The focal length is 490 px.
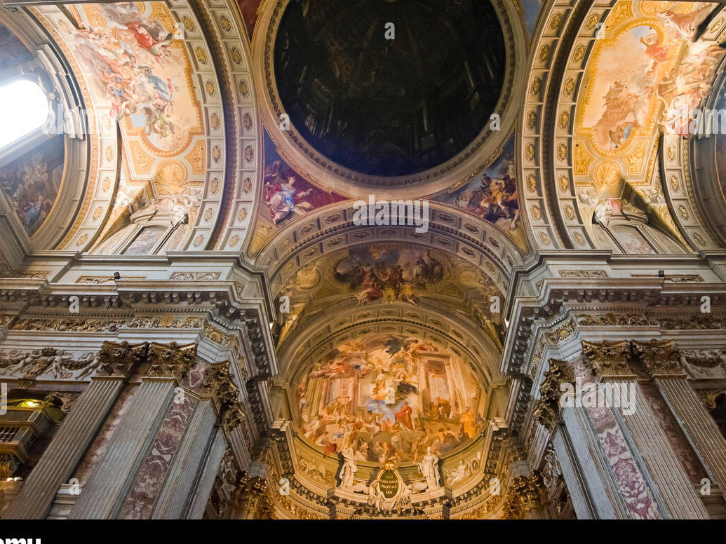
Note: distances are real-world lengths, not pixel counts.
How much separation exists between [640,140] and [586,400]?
968 centimetres

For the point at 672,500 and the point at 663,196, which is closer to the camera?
the point at 672,500

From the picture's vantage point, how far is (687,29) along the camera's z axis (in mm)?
13264

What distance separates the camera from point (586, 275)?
40.9ft

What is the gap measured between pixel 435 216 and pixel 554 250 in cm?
446

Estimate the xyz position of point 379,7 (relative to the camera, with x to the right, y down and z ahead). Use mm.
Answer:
(655, -10551, 19006)

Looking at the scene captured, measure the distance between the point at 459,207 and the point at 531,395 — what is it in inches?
249

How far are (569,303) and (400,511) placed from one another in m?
9.84

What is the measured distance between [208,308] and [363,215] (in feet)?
21.4

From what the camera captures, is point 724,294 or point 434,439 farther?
point 434,439

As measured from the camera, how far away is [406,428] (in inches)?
757

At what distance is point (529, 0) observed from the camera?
13565mm

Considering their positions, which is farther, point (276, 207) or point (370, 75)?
point (370, 75)

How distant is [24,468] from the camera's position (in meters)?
9.79

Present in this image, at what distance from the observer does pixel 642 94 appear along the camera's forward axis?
14.6 meters

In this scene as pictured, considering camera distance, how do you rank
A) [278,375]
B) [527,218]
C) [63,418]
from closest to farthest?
[63,418], [527,218], [278,375]

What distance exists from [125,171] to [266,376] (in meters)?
8.31

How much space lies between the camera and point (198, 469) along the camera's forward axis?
10.5 meters

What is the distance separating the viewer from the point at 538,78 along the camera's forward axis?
14368mm

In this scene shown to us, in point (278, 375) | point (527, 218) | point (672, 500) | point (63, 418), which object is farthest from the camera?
point (278, 375)

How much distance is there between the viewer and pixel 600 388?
390 inches

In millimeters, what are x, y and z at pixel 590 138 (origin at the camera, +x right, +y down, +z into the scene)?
(7326, -4291, 15151)

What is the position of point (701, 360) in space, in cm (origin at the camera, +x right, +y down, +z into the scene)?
(770, 201, 1083)
